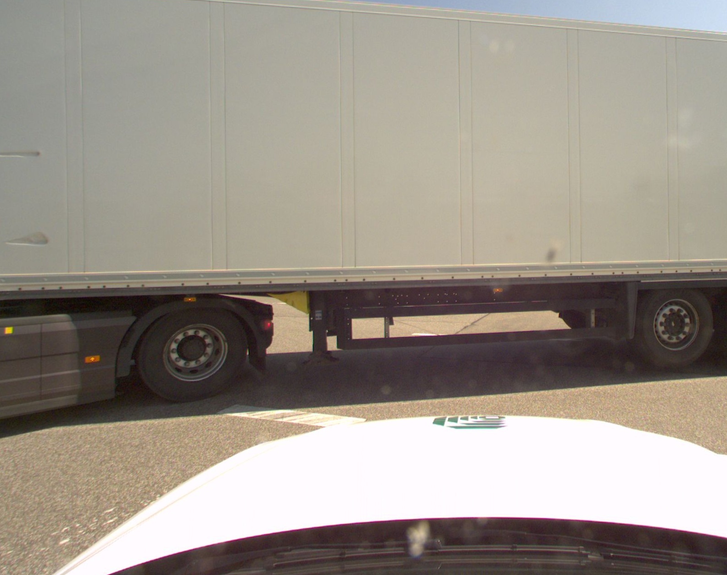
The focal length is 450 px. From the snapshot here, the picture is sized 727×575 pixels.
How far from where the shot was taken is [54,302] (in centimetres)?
687

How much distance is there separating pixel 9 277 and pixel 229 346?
1972 mm

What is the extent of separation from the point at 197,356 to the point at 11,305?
9.84ft

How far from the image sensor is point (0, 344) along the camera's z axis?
471cm

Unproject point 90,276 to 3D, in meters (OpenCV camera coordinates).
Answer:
(-2.49, -0.14, 4.93)

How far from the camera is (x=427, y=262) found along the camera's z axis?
498 cm

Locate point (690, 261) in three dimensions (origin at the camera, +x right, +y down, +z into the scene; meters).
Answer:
(3.75, -0.28, 4.44)

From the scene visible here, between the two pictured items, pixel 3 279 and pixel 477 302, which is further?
pixel 477 302

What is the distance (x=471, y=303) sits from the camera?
7137 mm

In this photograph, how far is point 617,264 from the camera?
452 cm

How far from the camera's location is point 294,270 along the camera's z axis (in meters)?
4.78

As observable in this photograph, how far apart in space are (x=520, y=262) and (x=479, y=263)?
0.50 meters

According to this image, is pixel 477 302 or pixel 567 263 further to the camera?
pixel 477 302

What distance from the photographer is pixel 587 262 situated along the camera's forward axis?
4.55 meters

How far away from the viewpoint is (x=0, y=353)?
15.5 ft

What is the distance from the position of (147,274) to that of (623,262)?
16.2 ft

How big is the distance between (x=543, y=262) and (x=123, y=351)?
4413 millimetres

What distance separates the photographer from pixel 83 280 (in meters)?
5.02

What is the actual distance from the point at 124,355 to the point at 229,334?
930 millimetres

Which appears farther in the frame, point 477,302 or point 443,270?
point 477,302

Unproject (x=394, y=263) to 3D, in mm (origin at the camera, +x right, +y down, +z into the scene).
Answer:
(385, -272, 4995)
